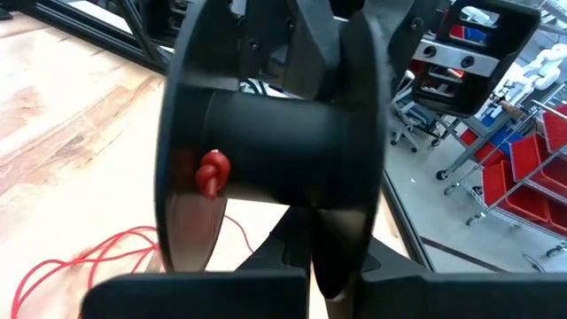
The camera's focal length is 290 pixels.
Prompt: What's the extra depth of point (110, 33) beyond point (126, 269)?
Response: Around 286 mm.

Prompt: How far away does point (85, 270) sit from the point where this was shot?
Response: Around 231 mm.

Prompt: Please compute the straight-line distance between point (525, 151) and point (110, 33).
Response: Around 3122 mm.

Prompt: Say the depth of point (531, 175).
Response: Around 2370 mm.

